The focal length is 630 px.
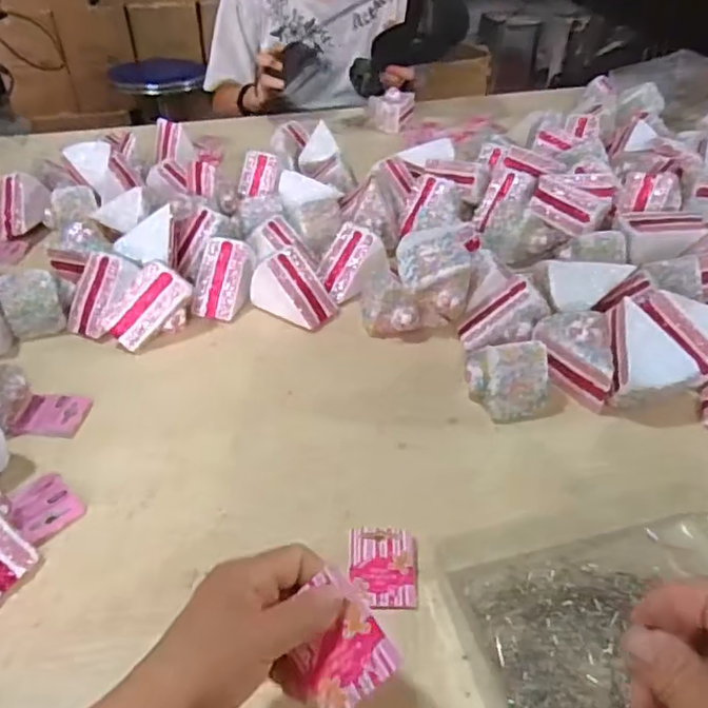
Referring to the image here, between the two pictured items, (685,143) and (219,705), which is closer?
(219,705)

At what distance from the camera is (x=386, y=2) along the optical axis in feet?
4.11

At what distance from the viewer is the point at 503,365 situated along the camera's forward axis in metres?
0.54

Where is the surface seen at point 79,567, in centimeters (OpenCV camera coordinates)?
(-19.2, 14.9, 44.1)

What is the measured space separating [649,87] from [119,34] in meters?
1.60

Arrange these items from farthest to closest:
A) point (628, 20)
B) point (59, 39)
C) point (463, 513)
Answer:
point (59, 39)
point (628, 20)
point (463, 513)

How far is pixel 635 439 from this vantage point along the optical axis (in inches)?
21.59

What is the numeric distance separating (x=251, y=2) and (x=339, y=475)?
1037 millimetres

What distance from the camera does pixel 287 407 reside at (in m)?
0.57

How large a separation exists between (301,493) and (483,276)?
0.30m

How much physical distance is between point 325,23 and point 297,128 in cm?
40.8

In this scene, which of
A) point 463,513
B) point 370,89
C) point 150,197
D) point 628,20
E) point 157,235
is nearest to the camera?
point 463,513

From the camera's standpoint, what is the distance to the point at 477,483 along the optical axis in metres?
0.50

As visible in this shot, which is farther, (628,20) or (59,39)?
(59,39)

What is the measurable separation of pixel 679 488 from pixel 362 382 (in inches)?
11.17

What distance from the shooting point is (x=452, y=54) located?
238.2 centimetres

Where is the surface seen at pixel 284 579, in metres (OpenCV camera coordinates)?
(-0.035, 0.115, 0.322)

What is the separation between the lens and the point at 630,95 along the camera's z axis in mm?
1083

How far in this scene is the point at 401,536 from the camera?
46.0 centimetres

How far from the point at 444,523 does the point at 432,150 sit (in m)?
0.60

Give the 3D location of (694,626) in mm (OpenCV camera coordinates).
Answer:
(140, 112, 258)

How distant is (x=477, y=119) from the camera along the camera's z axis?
1132 mm

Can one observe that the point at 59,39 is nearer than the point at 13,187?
No
